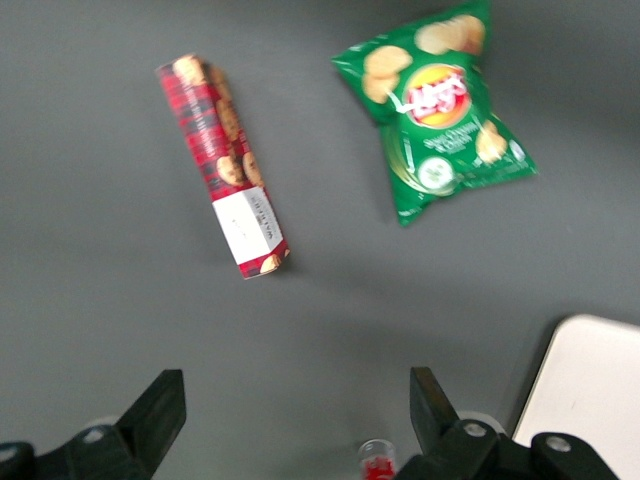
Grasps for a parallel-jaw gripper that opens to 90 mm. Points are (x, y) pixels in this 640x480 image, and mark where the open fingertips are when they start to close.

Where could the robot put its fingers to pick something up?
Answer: [[196, 192], [258, 159]]

